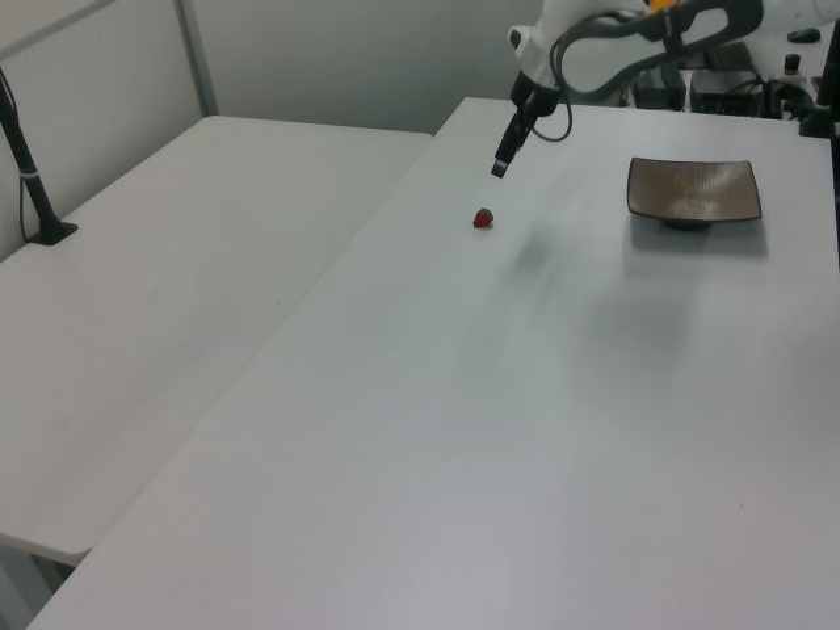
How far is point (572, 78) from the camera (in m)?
1.042
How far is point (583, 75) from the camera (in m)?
1.030
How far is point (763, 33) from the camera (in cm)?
94.3
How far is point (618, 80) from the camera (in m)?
1.022
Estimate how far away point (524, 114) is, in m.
1.223
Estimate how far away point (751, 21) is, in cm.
92.1
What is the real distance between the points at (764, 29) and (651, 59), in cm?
12.9
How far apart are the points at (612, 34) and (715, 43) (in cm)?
12.5
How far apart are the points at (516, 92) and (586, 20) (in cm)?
15.9
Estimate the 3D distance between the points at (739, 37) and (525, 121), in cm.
36.0
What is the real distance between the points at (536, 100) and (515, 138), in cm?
6.3
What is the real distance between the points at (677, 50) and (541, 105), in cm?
27.1
